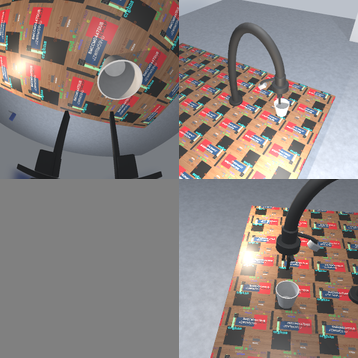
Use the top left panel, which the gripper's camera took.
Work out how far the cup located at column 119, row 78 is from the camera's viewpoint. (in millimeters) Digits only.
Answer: 240
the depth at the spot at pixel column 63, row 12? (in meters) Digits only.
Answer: 0.164
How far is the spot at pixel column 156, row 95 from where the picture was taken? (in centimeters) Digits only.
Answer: 27.9
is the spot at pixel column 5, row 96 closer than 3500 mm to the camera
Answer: Yes.
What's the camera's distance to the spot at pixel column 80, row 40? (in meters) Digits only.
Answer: 0.205
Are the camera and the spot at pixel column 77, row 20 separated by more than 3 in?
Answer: Yes.
